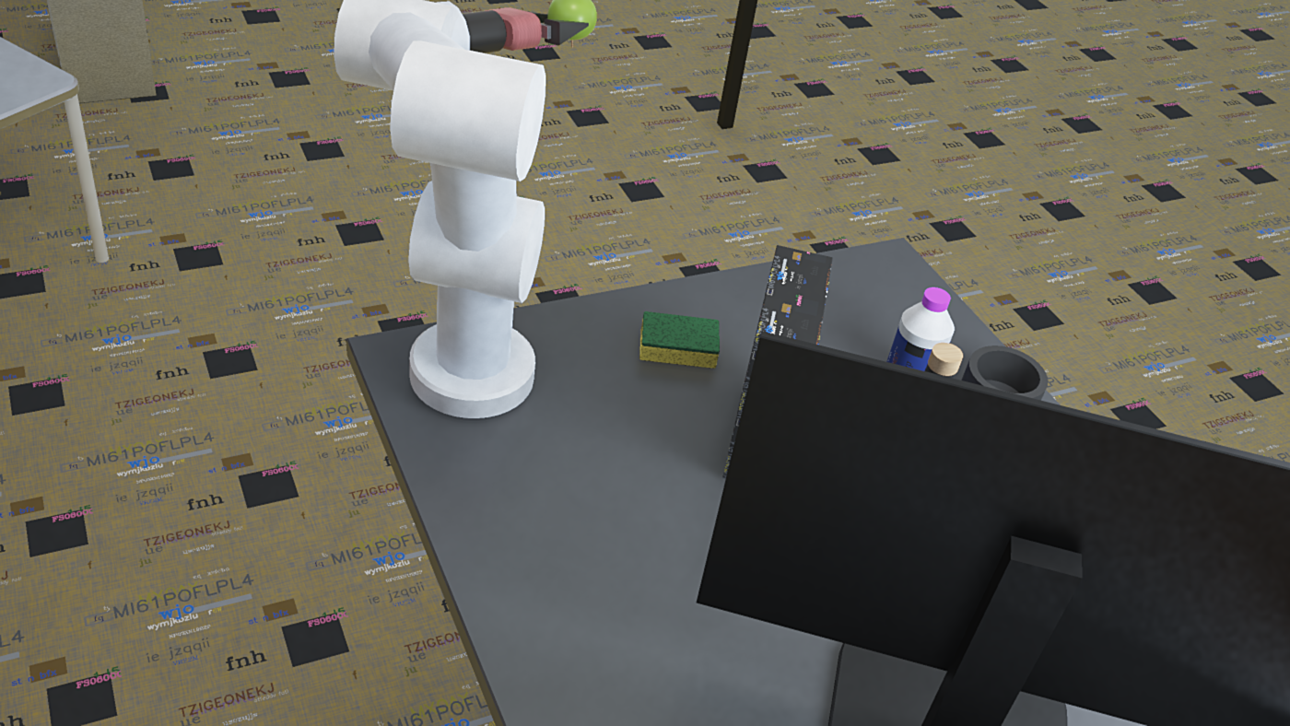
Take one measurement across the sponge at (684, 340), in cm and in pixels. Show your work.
Actual size ≈ 9.5 cm
Opposite edges: (640, 335), (719, 344)
Size in pixels = sqrt((719 - 640)^2 + (344 - 335)^2) = 80 px
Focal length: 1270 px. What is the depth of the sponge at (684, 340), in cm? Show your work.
Distance = focal length * actual size / size in pixels = 1270 * 9.5 / 80 = 150.8 cm
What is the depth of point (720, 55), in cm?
406.9
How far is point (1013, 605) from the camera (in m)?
1.010
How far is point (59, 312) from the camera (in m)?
2.795
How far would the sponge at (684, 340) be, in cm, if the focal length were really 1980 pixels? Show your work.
Distance = focal length * actual size / size in pixels = 1980 * 9.5 / 80 = 235.1 cm
